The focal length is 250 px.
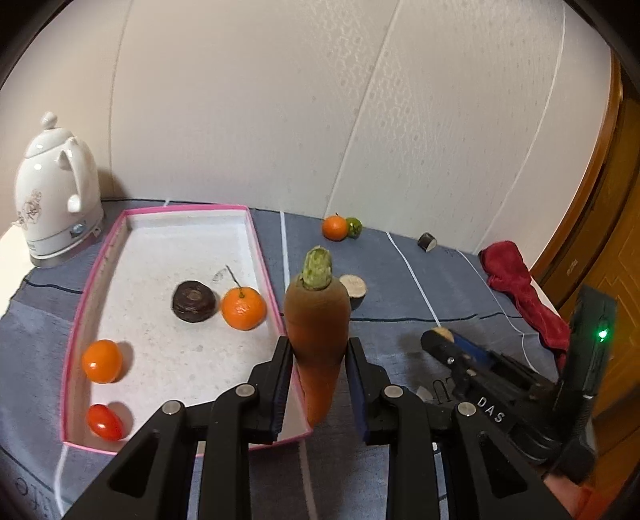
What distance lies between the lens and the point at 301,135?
30.9 cm

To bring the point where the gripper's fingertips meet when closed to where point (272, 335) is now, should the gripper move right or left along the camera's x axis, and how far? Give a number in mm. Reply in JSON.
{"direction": "left", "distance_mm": 40}

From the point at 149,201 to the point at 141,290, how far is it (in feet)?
0.675

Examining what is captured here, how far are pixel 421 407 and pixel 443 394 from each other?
0.195 metres

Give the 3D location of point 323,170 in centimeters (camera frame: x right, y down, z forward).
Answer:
(0.9, -16.8, 35.3)

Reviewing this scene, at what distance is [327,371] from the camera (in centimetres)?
11.1

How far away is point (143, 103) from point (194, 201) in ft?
0.635

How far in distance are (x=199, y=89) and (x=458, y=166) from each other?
0.440 m

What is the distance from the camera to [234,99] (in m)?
0.255

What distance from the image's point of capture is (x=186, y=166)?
30.8 cm

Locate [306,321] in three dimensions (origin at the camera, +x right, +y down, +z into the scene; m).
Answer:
(-0.005, 0.016, 0.093)

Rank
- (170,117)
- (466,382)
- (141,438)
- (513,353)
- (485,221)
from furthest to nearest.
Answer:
1. (485,221)
2. (513,353)
3. (170,117)
4. (466,382)
5. (141,438)

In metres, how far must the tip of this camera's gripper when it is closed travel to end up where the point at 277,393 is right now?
0.055

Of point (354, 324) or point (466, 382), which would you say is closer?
point (466, 382)

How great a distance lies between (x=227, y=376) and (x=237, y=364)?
0.014m

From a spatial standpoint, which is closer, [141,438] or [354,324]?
[141,438]

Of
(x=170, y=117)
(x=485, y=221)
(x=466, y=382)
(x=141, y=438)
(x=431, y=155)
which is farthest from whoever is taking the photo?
(x=485, y=221)

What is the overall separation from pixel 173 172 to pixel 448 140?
0.451 m

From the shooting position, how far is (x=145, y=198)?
1.064 feet

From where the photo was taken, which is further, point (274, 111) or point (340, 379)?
point (274, 111)

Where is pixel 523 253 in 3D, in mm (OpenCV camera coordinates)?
(624, -79, 551)

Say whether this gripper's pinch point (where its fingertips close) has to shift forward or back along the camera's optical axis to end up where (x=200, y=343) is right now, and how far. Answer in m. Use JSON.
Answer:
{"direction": "forward", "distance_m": 0.062}

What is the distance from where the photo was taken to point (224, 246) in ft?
0.962

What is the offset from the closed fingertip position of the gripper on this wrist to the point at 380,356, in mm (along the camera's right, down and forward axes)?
(63, 43, 105)

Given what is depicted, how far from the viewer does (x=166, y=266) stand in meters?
0.242

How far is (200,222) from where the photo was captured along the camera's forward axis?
307 mm

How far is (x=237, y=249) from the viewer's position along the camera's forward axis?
0.971ft
